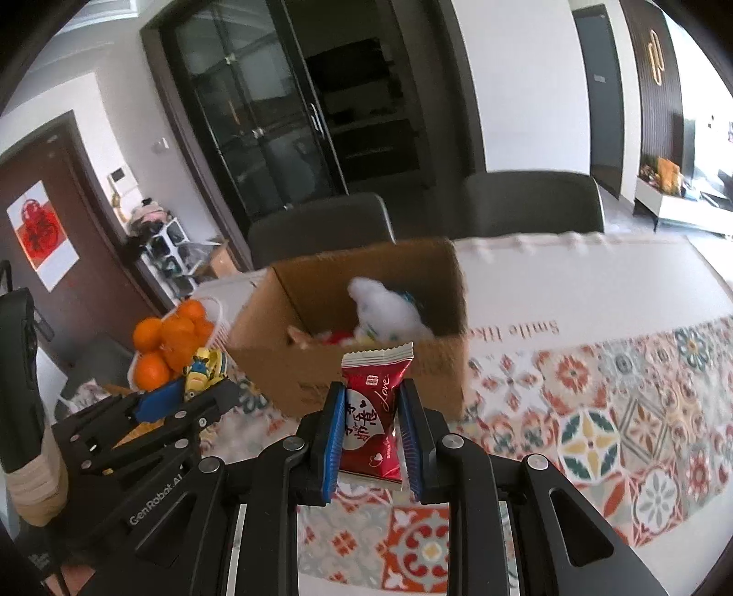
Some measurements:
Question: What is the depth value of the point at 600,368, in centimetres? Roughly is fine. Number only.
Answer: 28

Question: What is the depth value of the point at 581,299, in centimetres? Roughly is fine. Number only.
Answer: 37

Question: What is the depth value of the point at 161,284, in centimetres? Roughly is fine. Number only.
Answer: 162

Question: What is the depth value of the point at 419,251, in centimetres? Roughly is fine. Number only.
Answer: 31

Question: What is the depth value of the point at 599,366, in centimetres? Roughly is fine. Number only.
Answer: 28

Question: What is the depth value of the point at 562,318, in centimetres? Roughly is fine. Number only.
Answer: 35

